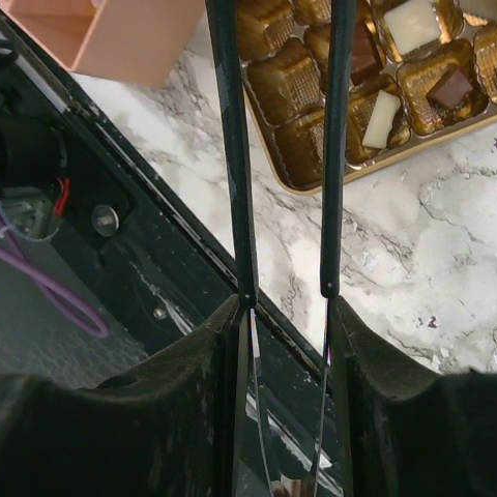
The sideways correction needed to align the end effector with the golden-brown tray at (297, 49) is 0.1 cm to the right.
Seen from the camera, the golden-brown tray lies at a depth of 26.1 cm.
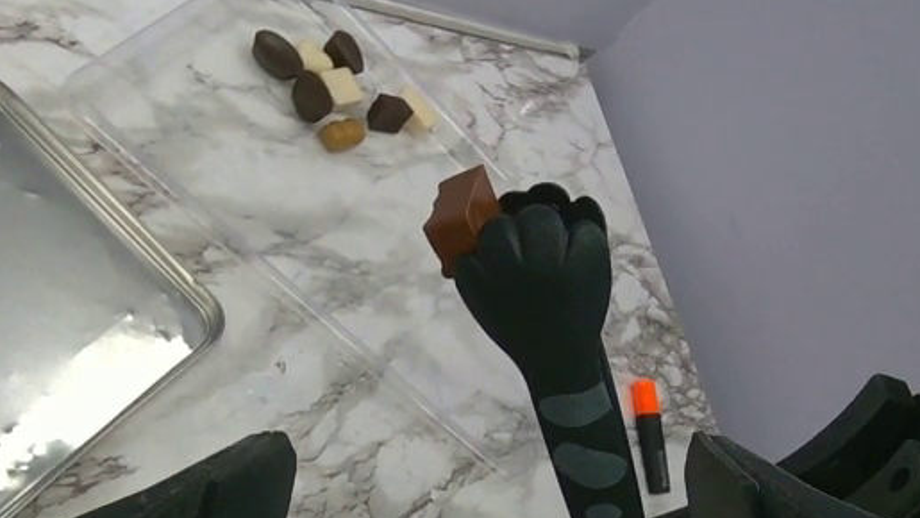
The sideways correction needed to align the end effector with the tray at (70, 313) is 22.5 cm to the left.
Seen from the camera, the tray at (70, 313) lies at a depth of 35.9 cm.
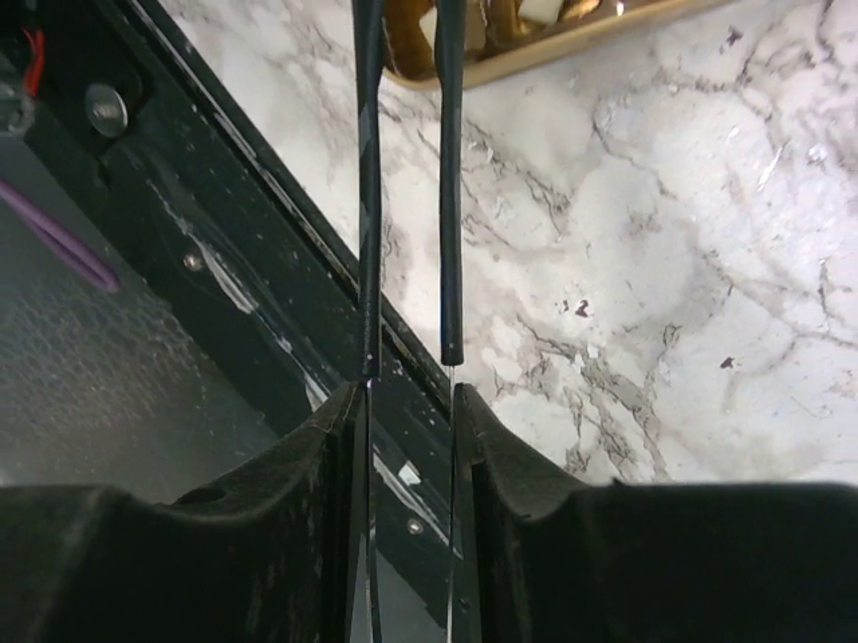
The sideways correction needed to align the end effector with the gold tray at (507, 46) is 3.4 cm to the right.
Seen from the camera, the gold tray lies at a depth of 19.4 cm.
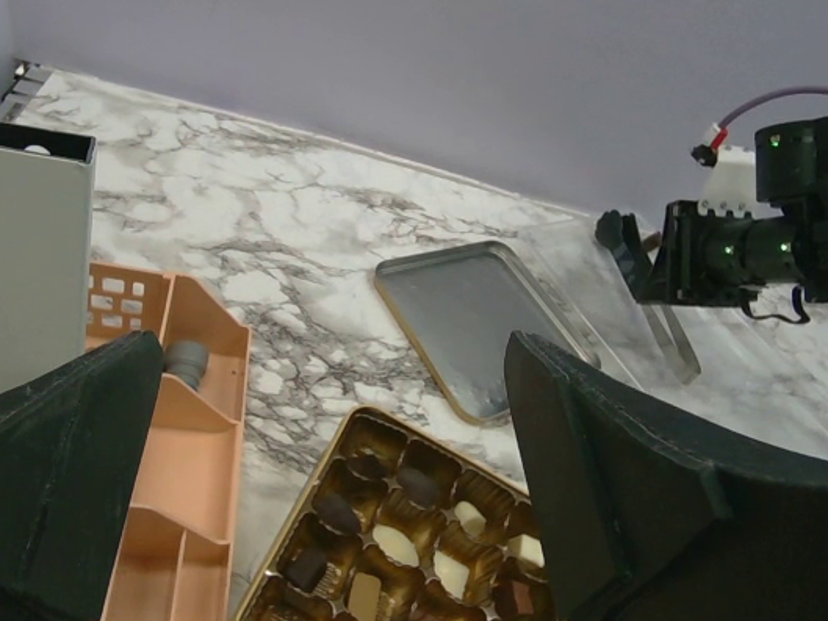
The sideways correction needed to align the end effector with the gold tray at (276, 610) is 4.3 cm to the left.
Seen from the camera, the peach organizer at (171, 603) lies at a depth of 32.1 cm.
